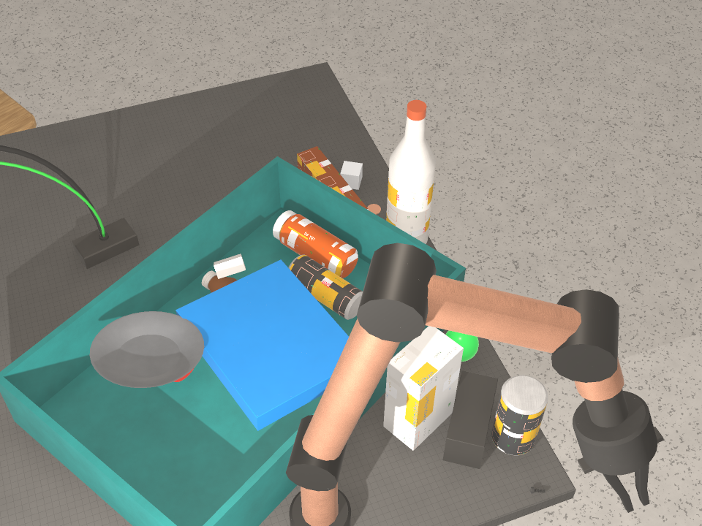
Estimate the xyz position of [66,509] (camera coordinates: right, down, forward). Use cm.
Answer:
(-40.4, 35.0, 134.4)

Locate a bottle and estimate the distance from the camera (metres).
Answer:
(412, 177), 1.526 metres

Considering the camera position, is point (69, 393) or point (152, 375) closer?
point (152, 375)

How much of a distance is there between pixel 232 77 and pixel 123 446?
223.7 centimetres

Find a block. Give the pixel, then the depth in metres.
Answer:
(229,266), 1.553 metres

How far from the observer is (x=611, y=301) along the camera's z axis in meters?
0.973

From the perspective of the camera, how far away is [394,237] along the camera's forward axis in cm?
154.7

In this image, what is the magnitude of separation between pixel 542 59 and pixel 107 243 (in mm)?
2314

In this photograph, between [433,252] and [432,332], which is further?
[433,252]

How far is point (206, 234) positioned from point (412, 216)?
0.345 metres

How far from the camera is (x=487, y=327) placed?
92.2 centimetres

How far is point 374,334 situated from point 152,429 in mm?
632

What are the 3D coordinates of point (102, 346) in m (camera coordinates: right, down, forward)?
(-0.368, 0.124, 1.399)

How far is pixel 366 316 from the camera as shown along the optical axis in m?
0.896

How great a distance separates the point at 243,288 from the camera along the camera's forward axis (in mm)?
1495

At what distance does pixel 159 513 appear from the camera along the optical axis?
121.2cm

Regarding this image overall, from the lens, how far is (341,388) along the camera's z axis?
102.3 centimetres

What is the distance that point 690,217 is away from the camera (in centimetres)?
299.6

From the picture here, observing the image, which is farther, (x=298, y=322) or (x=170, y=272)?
(x=170, y=272)
